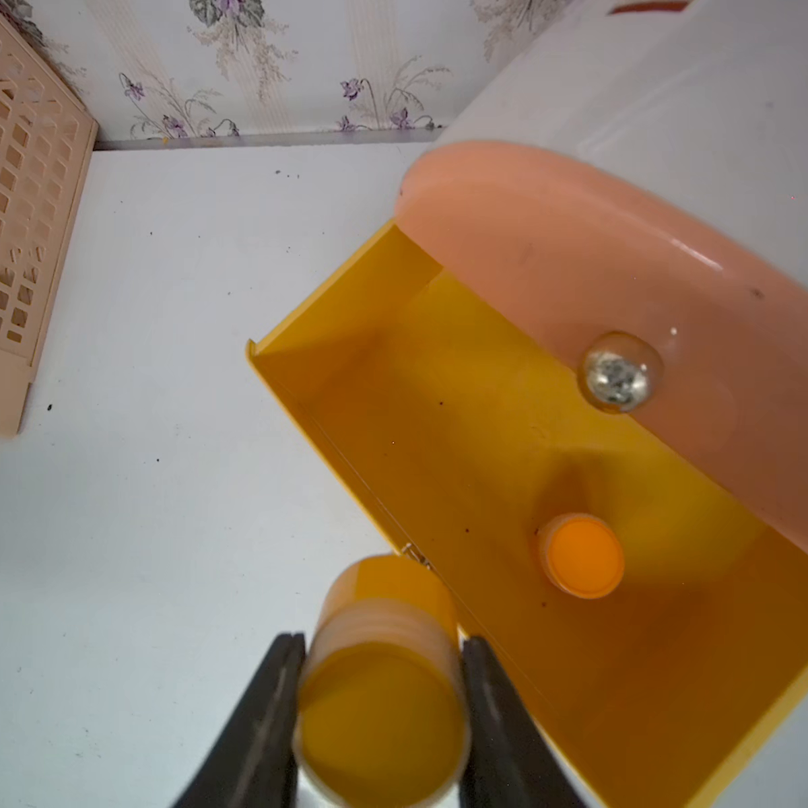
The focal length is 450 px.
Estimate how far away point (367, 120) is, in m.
0.440
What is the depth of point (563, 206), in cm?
11.9
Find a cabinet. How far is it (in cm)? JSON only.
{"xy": [770, 105], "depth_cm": 10.3}
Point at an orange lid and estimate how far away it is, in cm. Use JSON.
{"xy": [581, 557], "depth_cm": 19.8}
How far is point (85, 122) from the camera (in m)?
0.466
